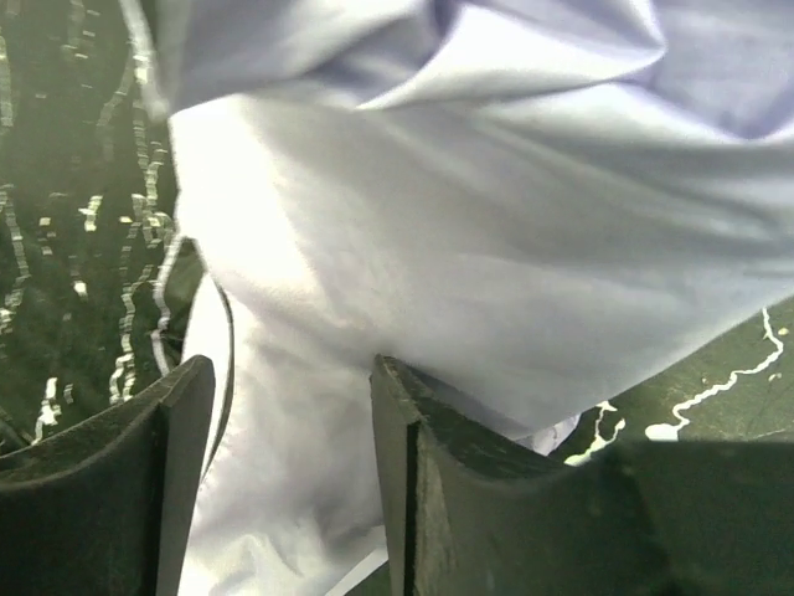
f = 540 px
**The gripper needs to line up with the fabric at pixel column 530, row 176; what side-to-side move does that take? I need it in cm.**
6.2 centimetres to the right to line up with the fabric at pixel column 530, row 176.

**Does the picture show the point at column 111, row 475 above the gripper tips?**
No.

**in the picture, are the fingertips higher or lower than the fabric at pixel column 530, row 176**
In the picture, the fingertips appear lower than the fabric at pixel column 530, row 176.

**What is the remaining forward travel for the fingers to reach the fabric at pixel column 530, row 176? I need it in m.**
Roughly 0.027 metres ahead of the tips.

